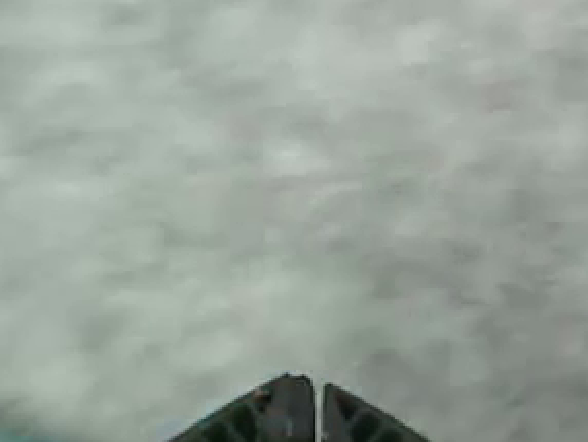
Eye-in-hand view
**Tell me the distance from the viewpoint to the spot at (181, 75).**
0.144 m.

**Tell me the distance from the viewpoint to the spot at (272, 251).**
0.148 m.

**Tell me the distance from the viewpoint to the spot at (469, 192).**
0.150 m.

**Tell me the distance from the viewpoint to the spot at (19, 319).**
0.146 m.

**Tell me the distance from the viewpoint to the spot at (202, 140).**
0.146 m.

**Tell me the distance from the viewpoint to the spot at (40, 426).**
0.148 m.

